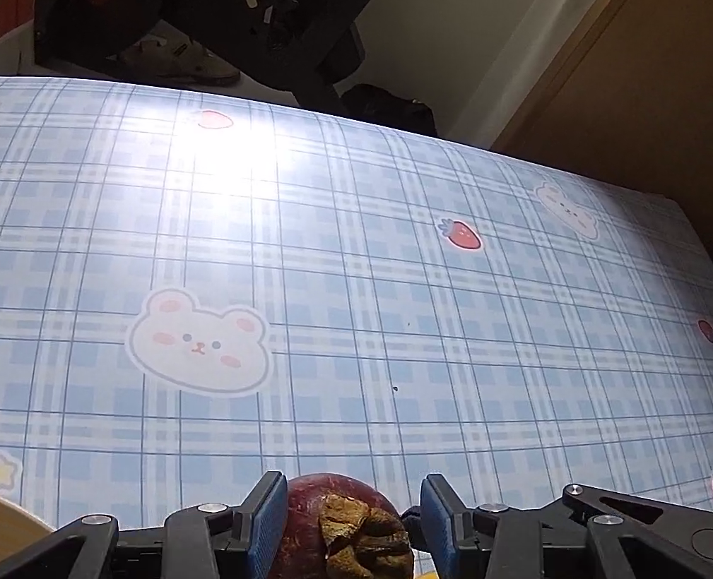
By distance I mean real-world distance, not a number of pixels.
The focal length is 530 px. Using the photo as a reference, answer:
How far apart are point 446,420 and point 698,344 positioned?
28.3 cm

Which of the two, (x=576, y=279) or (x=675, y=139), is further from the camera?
(x=675, y=139)

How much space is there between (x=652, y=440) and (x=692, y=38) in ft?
1.297

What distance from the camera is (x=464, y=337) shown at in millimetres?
289

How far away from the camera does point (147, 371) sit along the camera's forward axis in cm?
21.4

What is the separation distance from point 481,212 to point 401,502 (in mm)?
218

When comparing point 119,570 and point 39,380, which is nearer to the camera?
point 119,570

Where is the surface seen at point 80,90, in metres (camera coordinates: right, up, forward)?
(-0.185, 0.141, 0.308)

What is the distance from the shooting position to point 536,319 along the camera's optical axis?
0.319 m

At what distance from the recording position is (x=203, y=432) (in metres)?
0.208

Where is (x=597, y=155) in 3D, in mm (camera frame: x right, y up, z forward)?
(268, 157, 540)

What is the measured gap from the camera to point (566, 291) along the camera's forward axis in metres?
0.349

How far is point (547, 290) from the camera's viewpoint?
13.42 inches

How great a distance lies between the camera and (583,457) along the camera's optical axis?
0.271 m

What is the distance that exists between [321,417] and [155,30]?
1.070 metres

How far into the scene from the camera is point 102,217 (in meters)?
0.252

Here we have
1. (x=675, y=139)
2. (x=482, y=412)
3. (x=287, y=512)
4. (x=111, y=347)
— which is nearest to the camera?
(x=287, y=512)
